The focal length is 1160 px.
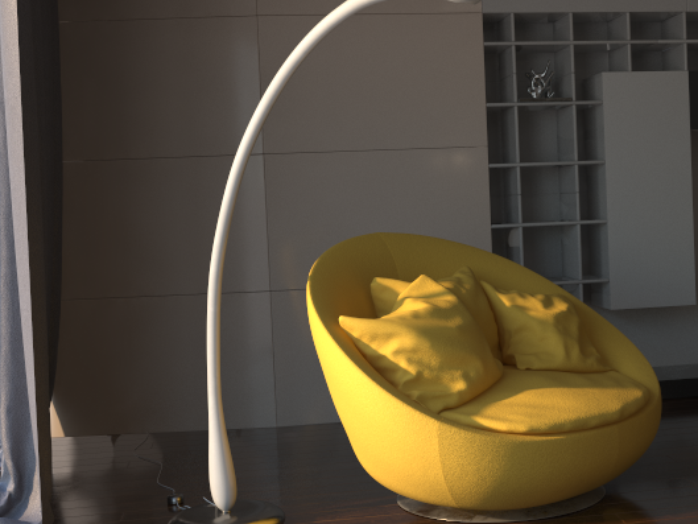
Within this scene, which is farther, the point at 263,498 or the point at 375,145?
the point at 375,145

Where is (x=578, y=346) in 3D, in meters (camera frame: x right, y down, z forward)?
(0.90, 0.33, 4.49)

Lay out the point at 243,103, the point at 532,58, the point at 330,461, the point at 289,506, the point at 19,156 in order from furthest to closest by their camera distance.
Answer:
the point at 532,58 → the point at 243,103 → the point at 330,461 → the point at 289,506 → the point at 19,156

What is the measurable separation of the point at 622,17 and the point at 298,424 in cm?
277

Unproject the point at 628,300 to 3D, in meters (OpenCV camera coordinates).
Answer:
(1.51, 0.21, 6.16)

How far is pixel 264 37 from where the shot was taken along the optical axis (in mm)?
5941

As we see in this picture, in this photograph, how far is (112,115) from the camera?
19.8 feet

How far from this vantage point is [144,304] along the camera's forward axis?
606cm

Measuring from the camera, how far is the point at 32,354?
4066 millimetres

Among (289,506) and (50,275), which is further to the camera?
(50,275)

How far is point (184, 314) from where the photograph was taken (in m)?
6.05

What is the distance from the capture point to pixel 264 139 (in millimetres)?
5965

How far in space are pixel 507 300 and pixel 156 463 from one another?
5.98 ft

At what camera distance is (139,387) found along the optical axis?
6.09 meters

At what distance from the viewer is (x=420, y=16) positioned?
6.00 metres

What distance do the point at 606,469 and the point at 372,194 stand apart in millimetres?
2423

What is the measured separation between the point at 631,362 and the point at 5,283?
7.93 feet

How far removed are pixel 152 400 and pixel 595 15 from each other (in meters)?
3.10

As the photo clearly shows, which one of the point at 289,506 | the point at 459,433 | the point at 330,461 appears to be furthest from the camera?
the point at 330,461

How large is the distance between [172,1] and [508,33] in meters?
1.73

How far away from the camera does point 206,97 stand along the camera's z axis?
19.6 feet

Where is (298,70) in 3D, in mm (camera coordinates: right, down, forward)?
(-247, -973, 5963)
